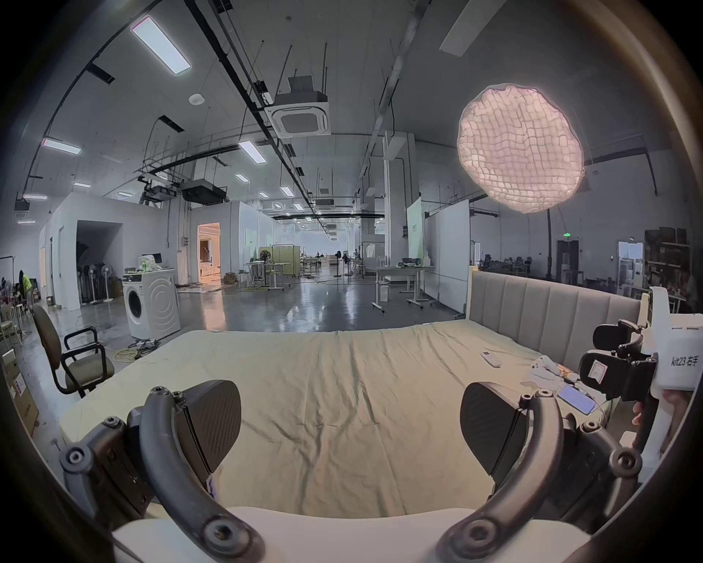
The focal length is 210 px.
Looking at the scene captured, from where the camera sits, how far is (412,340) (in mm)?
1088

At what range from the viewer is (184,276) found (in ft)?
19.452

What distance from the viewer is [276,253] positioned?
6961mm

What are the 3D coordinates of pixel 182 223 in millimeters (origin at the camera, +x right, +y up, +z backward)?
(-6081, 2119, -5678)

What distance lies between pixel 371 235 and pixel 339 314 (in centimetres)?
481.7

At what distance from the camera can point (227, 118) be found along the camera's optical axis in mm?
3832

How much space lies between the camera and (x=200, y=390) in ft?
0.236

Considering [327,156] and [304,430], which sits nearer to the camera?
[304,430]

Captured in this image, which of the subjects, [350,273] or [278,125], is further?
[350,273]

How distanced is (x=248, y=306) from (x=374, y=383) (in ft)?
12.802

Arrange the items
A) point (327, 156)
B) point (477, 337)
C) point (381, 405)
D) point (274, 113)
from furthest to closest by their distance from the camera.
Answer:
point (327, 156) > point (274, 113) > point (477, 337) > point (381, 405)

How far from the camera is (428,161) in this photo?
259.77 inches

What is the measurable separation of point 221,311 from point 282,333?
305.2cm

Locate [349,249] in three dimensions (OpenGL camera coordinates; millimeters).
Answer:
(-76, 1228, -7679)

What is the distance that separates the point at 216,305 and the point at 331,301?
2.547 m

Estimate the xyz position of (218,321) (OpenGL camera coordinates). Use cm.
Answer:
(-213.2, -62.6, -287.8)

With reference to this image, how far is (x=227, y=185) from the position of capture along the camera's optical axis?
6.297 m

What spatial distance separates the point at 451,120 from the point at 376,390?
709.6 centimetres

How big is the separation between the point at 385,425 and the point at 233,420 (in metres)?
0.544

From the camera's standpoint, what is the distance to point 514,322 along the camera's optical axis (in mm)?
907

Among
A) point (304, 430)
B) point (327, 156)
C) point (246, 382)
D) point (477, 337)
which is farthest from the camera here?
point (327, 156)

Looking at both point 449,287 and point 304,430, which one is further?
point 449,287

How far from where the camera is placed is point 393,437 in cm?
44.4
